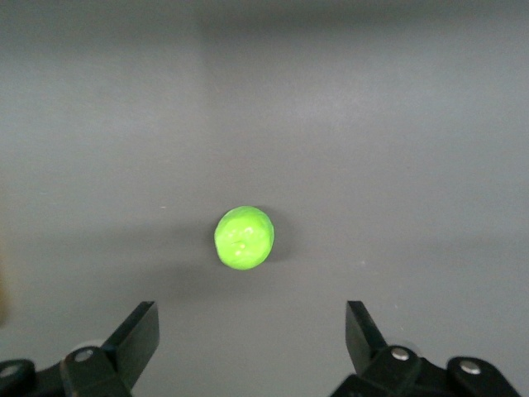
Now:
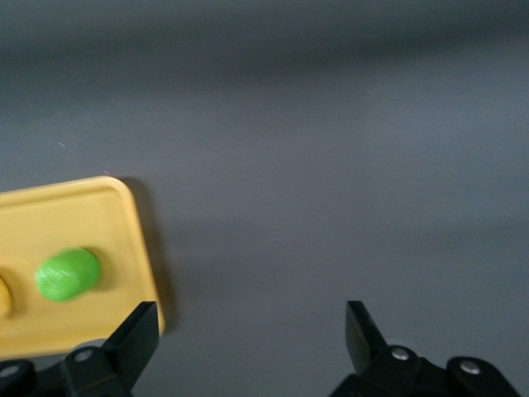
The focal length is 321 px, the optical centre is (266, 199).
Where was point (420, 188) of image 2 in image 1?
[266, 182]
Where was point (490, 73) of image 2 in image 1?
[337, 63]
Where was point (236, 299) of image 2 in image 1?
[73, 294]
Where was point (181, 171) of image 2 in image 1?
[7, 150]
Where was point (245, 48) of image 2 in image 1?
[75, 16]
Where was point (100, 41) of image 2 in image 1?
out of view
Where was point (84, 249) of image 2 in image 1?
out of view
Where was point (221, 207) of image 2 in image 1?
[53, 191]
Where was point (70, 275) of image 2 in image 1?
out of view
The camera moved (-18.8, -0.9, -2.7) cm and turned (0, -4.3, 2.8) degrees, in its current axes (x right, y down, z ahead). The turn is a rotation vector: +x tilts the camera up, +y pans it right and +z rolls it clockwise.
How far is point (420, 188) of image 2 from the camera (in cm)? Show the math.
Match in image 1: (266, 182)
Lens distortion: small
Corrected for the turn = (266, 182) rotated by (0, 4.3, -2.8) degrees = (289, 181)
Disparity in x = 289 - 420 = -131 px
Pixels from centre = 289 - 266 = 23 px
Depth = (focal length · move right - pixels from centre · move ahead) / disparity = (321 · (-18.8) - 23 · (-2.7)) / (-131) = (-6034.8 - (-62.1)) / (-131) = -5972.7 / (-131) = 45.6 cm
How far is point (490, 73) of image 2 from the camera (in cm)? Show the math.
Match in image 1: (337, 63)
Lens distortion: small
Corrected for the turn = (337, 63) rotated by (0, 4.3, -2.8) degrees = (356, 56)
Disparity in x = 356 - 490 = -134 px
Pixels from centre = 356 - 266 = 90 px
Depth = (focal length · move right - pixels from centre · move ahead) / disparity = (321 · (-18.8) - 90 · (-2.7)) / (-134) = (-6034.8 - (-243)) / (-134) = -5791.8 / (-134) = 43.2 cm
